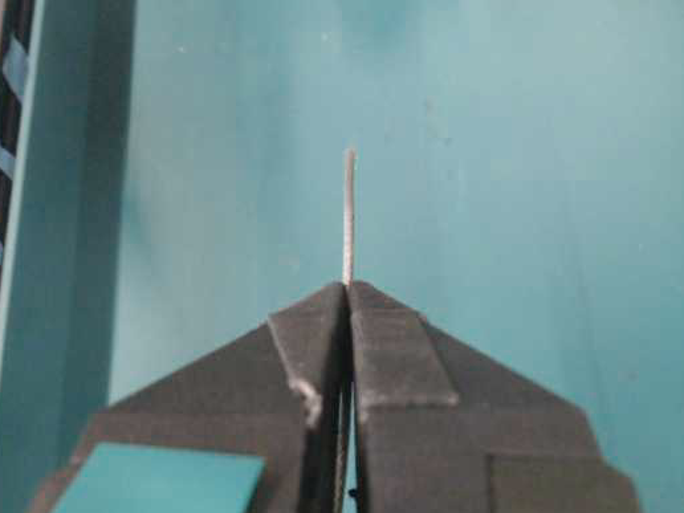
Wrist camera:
(1) Which one is more in the foreground, point (651, 314) or point (252, 379)?
Solution: Point (252, 379)
(2) In this picture, how far from the camera is point (536, 340)? Report lengths in cm. Round it.
Solution: Approx. 25 cm
(3) What's the depth to point (541, 198)? Report lengths in cm. Round it.
Solution: Approx. 27 cm
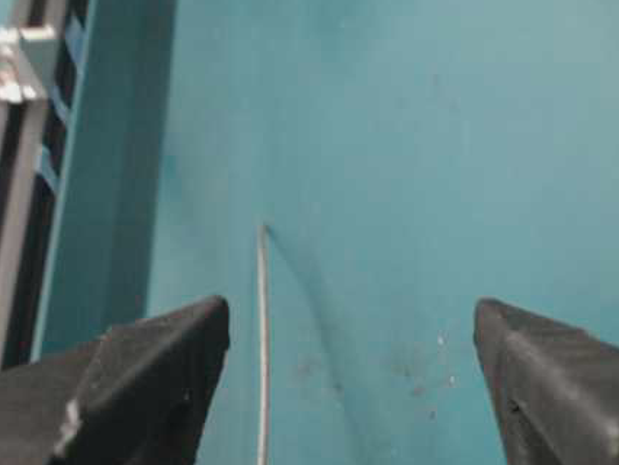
(4) Which one is more in the foreground, point (478, 413) or point (21, 12)?
Solution: Point (478, 413)
(5) In this picture, how far from the camera is point (499, 182)? Report lengths in cm. Round it.
Solution: Approx. 33 cm
(6) What's the depth to point (297, 39)? Report lengths in cm. Round it.
Solution: Approx. 37 cm
